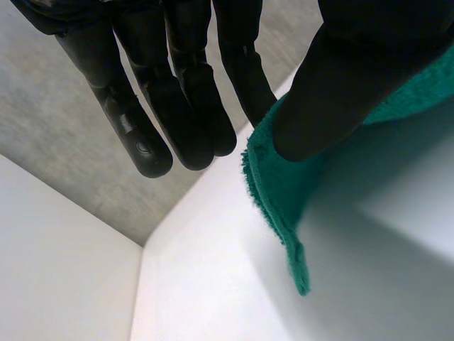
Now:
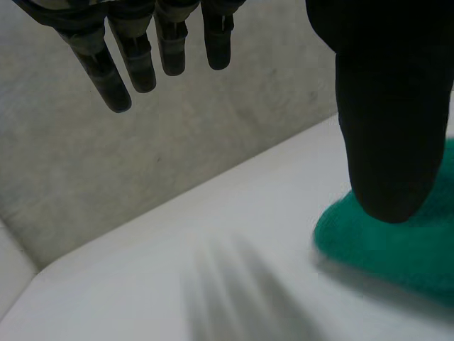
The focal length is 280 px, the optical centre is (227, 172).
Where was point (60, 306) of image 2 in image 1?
[184, 257]
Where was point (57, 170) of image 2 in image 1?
[119, 150]
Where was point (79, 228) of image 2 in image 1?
[160, 197]
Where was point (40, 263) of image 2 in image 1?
[141, 240]
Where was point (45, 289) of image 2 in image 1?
[160, 254]
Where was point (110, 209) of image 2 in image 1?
[180, 170]
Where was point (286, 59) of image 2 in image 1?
out of view
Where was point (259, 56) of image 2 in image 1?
out of view
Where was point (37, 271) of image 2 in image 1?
[141, 246]
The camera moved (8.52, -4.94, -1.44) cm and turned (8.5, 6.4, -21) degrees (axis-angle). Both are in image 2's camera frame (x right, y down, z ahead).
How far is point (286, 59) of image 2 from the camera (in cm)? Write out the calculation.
In image 1: out of view, so can't triangulate
Depth by eye ~ 68.1 cm
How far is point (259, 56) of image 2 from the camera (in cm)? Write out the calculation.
In image 1: out of view, so can't triangulate
Depth by eye ~ 66.5 cm
